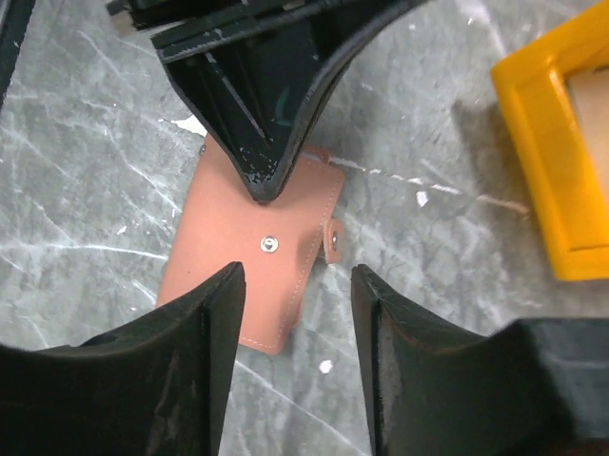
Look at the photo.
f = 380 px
The estimated depth of the yellow bin at (561, 171) from the camera is 0.183 metres.
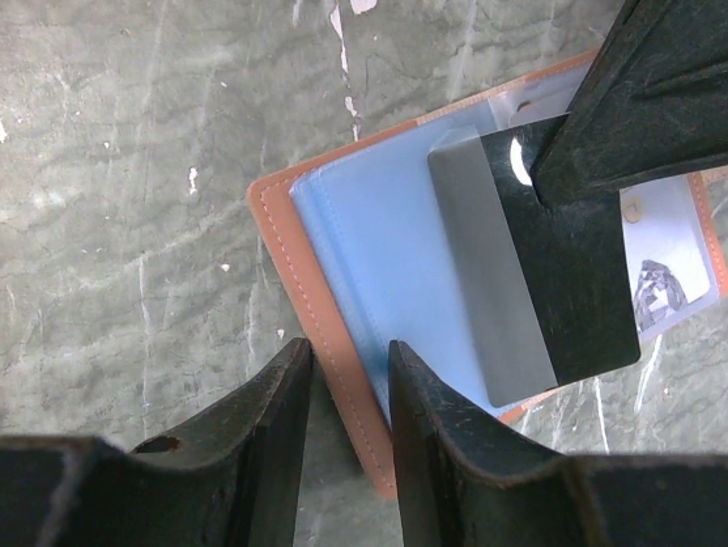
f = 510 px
The estimated depth of the surface at (392, 139) from the camera is 0.151 metres.
